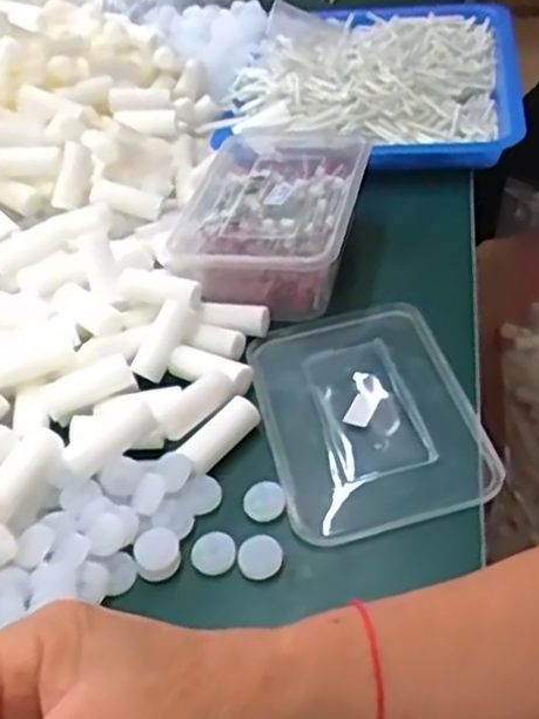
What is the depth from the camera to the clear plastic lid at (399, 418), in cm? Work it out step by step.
Edges: (349, 313), (406, 526)
Real size parallel to the image plane ≈ 12.8 cm
Apparent size = √((406 - 349)² + (526 - 313)²) = 220 px
Focal length ≈ 830 px
Distance = focal length × real size / apparent size = 830 × 12.8 / 220 = 48.3 cm
